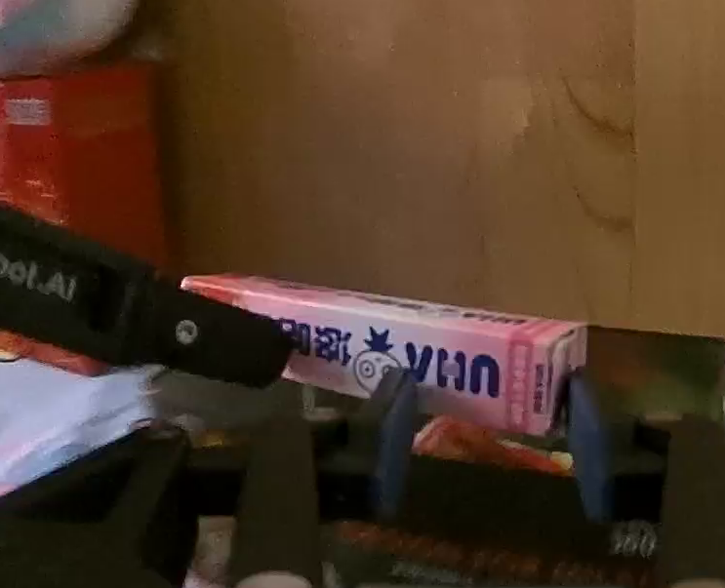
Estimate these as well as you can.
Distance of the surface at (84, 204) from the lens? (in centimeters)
The camera is 44.3 cm from the surface at (84, 204).
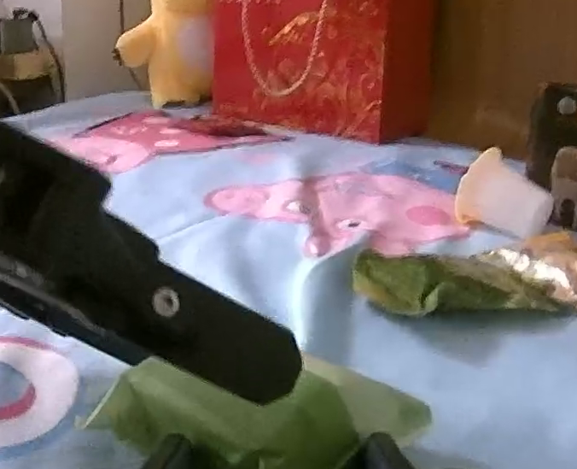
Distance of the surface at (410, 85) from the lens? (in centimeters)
The camera is 60.3 cm from the surface at (410, 85).
